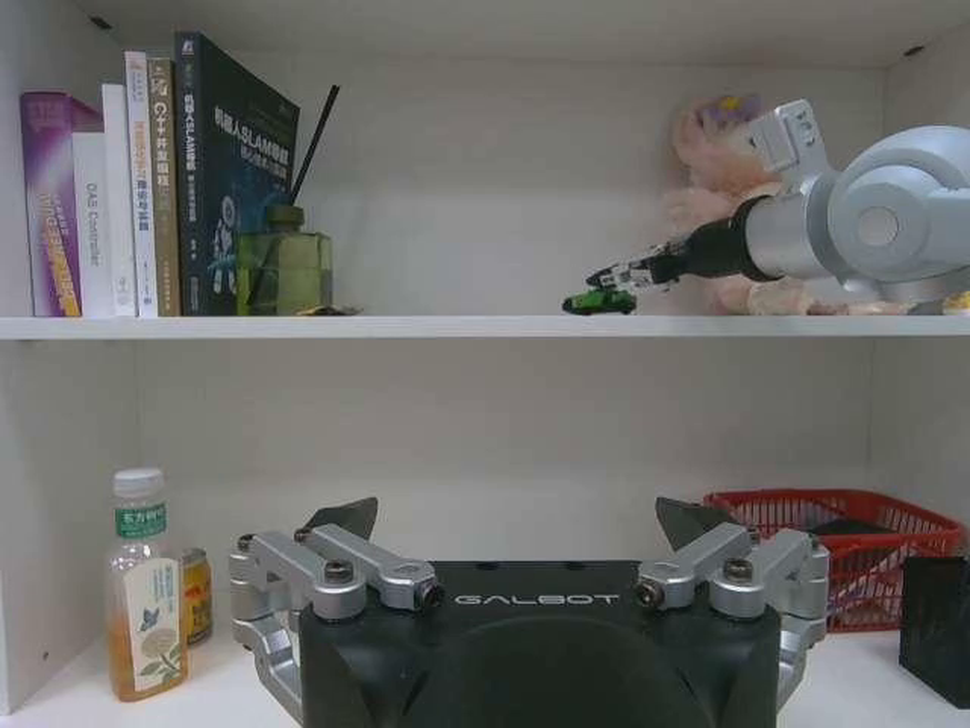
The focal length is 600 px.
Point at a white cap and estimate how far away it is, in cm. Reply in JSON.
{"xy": [140, 481], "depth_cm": 54.3}
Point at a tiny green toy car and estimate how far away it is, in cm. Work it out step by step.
Position in the image: (594, 302)
Endpoints: (564, 302), (635, 302)
Size in pixels = 635 - 564 = 71 px
Physical size: about 7.5 cm
Distance = focal length * physical size / size in pixels = 600 * 7.5 / 71 = 63.4 cm
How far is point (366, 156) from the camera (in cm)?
74.0
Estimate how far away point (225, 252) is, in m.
0.59
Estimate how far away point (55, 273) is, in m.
0.55
